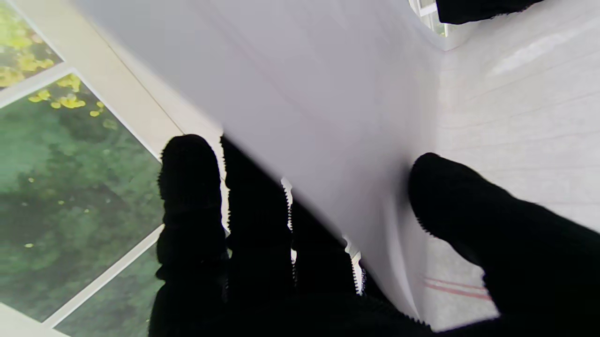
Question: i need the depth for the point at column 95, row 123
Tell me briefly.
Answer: Roughly 0.293 m.

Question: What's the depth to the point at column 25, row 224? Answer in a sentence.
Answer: I'd say 0.267 m.

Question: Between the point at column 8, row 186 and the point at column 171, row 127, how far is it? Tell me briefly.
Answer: ~0.169 m

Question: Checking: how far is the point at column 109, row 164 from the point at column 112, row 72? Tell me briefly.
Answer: About 0.110 m apart.

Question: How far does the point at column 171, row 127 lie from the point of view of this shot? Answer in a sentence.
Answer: It's roughly 0.349 m from the lens.

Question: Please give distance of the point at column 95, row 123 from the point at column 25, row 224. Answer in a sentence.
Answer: My estimate is 0.127 m.

